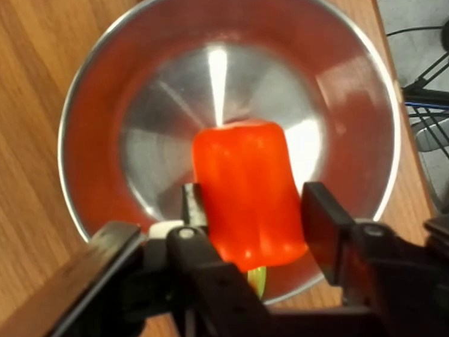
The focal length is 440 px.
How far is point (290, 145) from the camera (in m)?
0.202
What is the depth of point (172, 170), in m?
0.205
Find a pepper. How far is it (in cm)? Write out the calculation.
Pixel: (242, 167)
Edge pixels: (232, 124), (265, 265)
Size in pixels = √((265 − 232)² + (265 − 124)²) = 145 px
True size ≈ 5.6 cm
Depth = focal length × true size ÷ size in pixels = 440 × 5.6 ÷ 145 = 17.0 cm
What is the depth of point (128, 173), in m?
0.204
